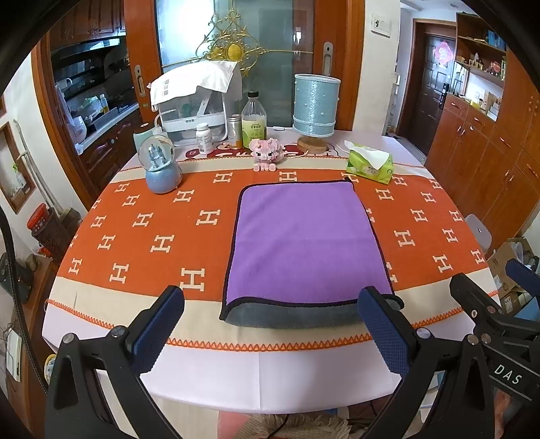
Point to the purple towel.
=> (304, 243)
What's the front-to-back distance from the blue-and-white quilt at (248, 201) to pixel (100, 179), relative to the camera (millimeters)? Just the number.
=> no blue-and-white quilt in this image
